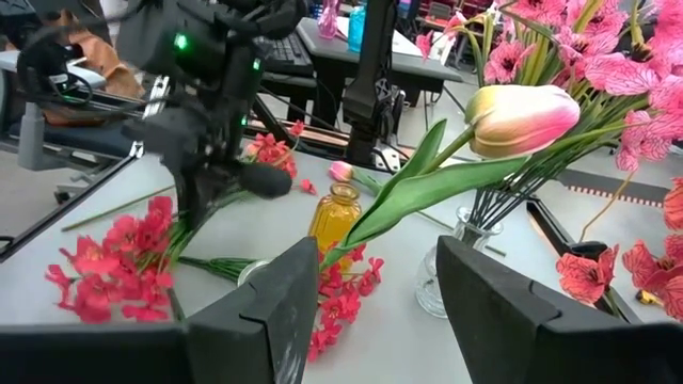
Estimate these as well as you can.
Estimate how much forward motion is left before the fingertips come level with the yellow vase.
The yellow vase is 26.8 centimeters ahead.
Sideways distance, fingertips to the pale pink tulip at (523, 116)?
It comes to 6.1 centimeters to the right.
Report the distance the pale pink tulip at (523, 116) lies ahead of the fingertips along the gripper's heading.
4.5 centimeters more.
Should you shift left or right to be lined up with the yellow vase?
My answer: left.
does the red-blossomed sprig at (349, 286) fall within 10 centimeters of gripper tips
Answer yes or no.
no
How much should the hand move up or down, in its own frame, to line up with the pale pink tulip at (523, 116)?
Estimate: 3.6 centimeters up.
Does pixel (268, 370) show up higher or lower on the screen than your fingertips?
In the image, pixel (268, 370) appears lower than the fingertips.
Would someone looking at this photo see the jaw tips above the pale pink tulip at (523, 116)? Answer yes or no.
No.
